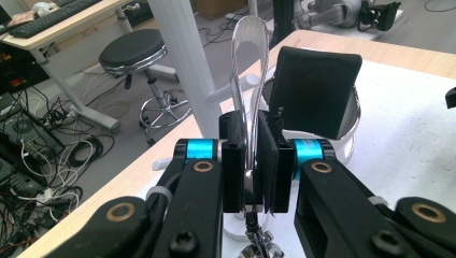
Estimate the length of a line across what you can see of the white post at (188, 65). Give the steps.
Physical size: about 2.0 cm
Edge pixels: (177, 70), (206, 59)
Size in the image = sqrt((206 - 177)^2 + (70 - 59)^2) = 31 px
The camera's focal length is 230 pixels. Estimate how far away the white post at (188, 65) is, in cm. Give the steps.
Distance from the camera = focal length * physical size / size in the image = 230 * 2.0 / 31 = 14.8 cm
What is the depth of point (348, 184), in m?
0.066
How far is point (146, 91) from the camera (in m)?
1.698
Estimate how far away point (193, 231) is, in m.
0.050
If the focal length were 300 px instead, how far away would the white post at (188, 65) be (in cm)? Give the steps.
Distance from the camera = focal length * physical size / size in the image = 300 * 2.0 / 31 = 19.4 cm
